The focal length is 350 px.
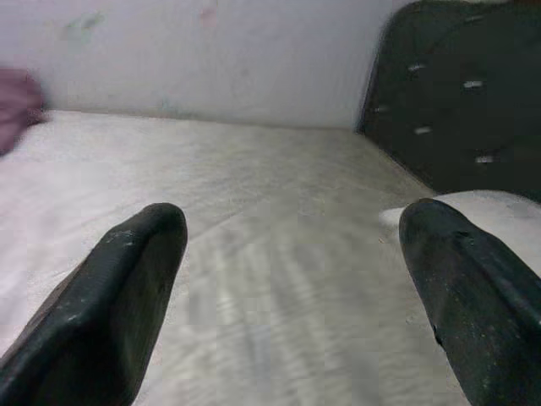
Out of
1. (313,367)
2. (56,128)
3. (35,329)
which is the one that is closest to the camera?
(35,329)

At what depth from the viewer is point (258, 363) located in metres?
0.50

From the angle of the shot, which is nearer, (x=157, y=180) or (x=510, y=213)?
(x=510, y=213)

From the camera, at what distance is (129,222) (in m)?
0.08

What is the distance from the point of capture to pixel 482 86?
0.93 metres

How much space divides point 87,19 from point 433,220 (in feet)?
4.51

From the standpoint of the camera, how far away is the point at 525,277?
0.06m

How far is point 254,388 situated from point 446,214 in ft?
1.52

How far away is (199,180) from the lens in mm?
942

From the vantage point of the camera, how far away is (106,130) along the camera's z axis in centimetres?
113.7

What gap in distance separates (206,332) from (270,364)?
0.11 metres

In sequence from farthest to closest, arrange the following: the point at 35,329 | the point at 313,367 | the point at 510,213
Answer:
the point at 510,213, the point at 313,367, the point at 35,329

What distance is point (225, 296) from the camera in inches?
23.87

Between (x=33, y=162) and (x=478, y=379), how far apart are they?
3.501 ft

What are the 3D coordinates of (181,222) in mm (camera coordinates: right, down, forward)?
(-27, 6, 102)

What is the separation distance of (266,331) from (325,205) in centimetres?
45.6

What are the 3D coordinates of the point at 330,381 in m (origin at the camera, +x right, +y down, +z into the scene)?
(0.086, 0.260, 0.496)

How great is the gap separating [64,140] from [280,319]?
865 mm

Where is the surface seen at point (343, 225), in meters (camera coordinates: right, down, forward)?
(0.180, 0.057, 0.861)

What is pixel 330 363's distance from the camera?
1.713 ft

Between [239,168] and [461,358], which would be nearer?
[461,358]

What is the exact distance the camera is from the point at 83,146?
1.01m
